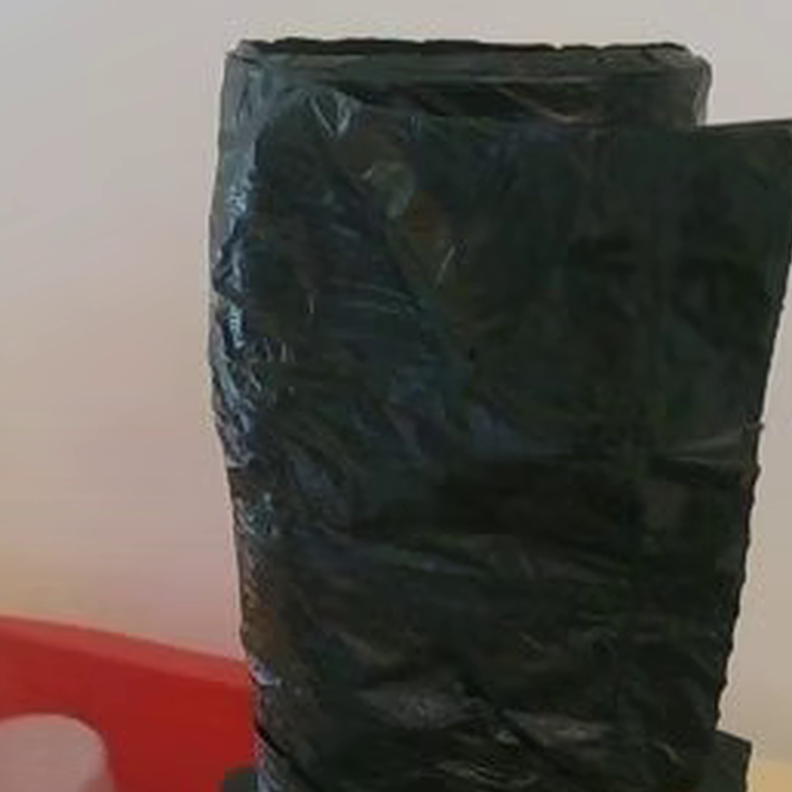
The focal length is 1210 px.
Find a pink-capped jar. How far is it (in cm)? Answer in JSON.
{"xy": [26, 787], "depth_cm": 35.5}
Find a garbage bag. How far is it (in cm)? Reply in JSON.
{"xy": [504, 274], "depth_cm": 8.8}
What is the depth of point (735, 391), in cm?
9.4
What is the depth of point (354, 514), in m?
0.10
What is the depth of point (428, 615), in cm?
10.6
